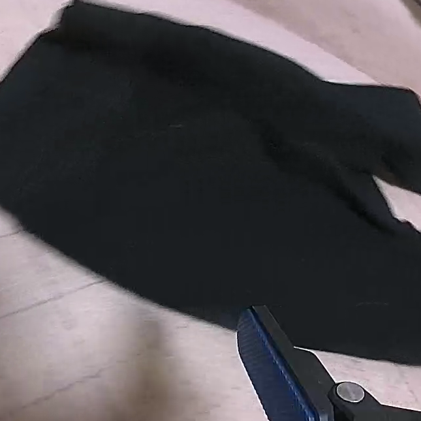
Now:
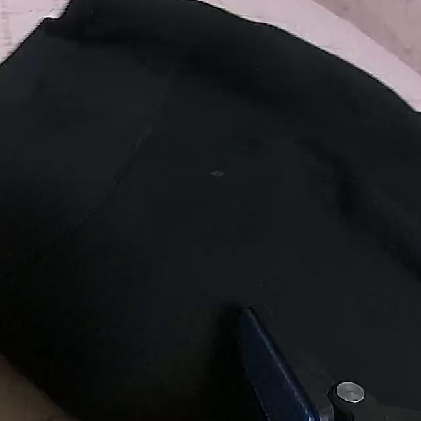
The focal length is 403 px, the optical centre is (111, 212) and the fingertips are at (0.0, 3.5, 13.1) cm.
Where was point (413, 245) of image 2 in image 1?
[344, 185]
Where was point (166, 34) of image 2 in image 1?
[128, 40]
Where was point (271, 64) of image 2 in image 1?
[208, 54]
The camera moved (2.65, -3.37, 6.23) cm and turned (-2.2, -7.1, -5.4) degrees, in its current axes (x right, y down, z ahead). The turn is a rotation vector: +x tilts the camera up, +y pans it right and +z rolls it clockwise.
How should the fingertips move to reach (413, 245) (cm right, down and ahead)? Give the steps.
Same point in image 1: (344, 185)
Lens distortion: too large to triangulate
Depth by eye ≈ 15.9 cm
Right of the camera ≈ 15.1 cm
Down from the camera ≈ 1.6 cm
From the fingertips = (right, down, depth) - fingertips = (15.1, 1.6, 15.9) - (0.0, 3.5, 13.1) = (15.1, -1.9, 2.8) cm
Between the fingers? no
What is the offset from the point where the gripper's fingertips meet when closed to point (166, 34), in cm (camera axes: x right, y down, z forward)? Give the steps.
Same point in image 1: (128, 40)
Lens distortion: significant, but it mostly cancels in the depth
Corrected for the turn = (128, 40) rotated by (2.2, 7.1, 5.4) degrees = (197, 23)
Parallax in x = 197 - 166 = 31 px
Pixels from centre = 197 - 111 = 86 px
Depth = (focal length · move right - pixels from centre · move ahead) / parallax = (403 · 2.65 - 86 · 6.23) / 31 = (1067.95 - 535.78) / 31 = 532.17 / 31 = 17.2 cm
Right of the camera ≈ 2.5 cm
Down from the camera ≈ -8.2 cm
From the fingertips = (right, down, depth) - fingertips = (2.5, -8.2, 17.2) - (0.0, 3.5, 13.1) = (2.5, -11.7, 4.1) cm
Between the fingers? no
